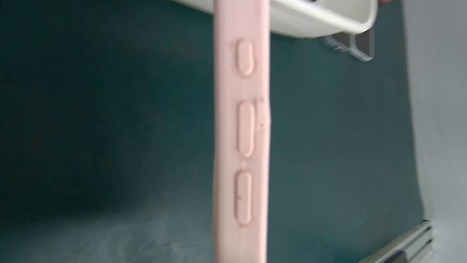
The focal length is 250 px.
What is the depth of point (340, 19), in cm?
24.1
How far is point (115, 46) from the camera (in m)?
0.184
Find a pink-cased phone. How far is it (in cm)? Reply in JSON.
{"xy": [243, 124], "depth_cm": 5.2}
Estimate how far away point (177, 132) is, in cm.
21.1
